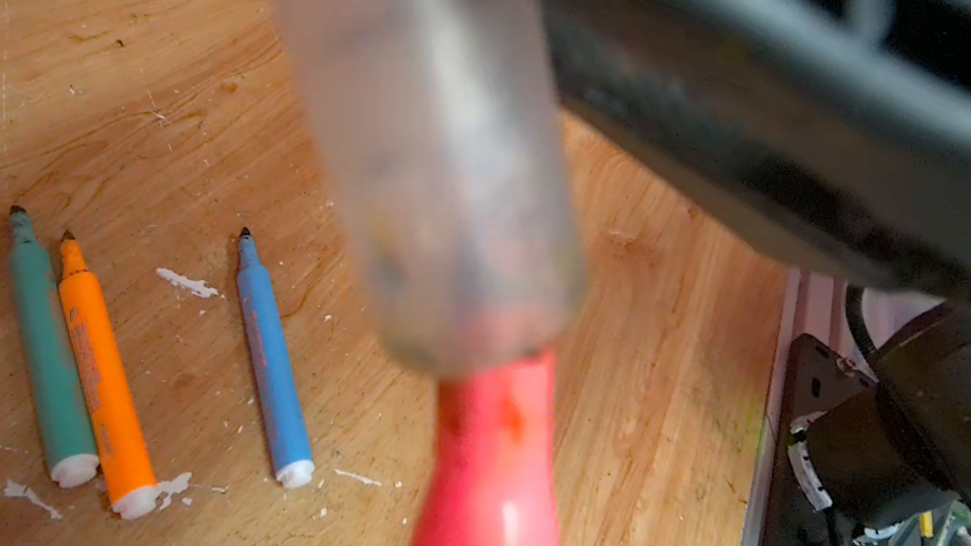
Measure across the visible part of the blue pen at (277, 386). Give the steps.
Physical span ≈ 12.2 cm
Endpoints: (244, 228), (298, 486)
Span in pixels = √((298 - 244)² + (486 - 228)²) = 264 px
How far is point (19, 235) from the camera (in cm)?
27.0
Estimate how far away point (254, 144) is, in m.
0.361
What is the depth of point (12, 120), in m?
0.312
